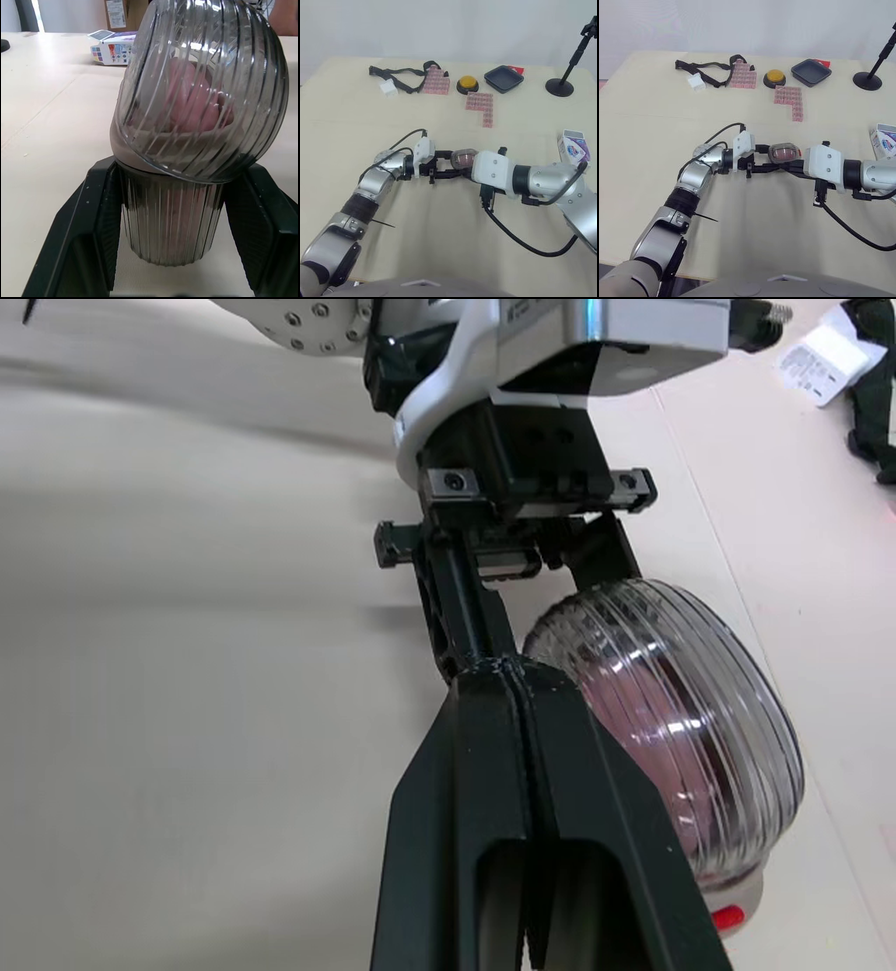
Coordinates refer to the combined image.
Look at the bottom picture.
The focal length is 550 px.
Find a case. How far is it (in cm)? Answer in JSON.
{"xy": [672, 719], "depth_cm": 11.0}
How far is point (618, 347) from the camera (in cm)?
10.3
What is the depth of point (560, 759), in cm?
6.5
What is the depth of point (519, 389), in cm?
13.2
